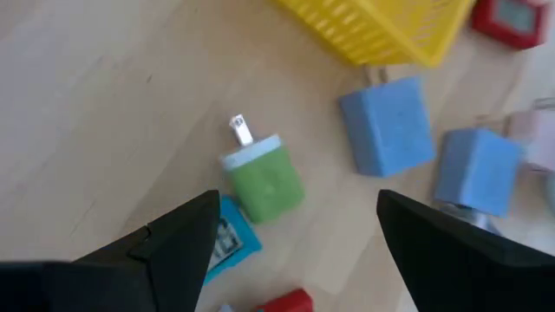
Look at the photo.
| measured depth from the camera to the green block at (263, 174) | 153 mm. |
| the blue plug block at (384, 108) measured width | 49 mm. |
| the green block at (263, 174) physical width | 35 mm. |
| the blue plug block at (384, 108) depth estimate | 169 mm. |
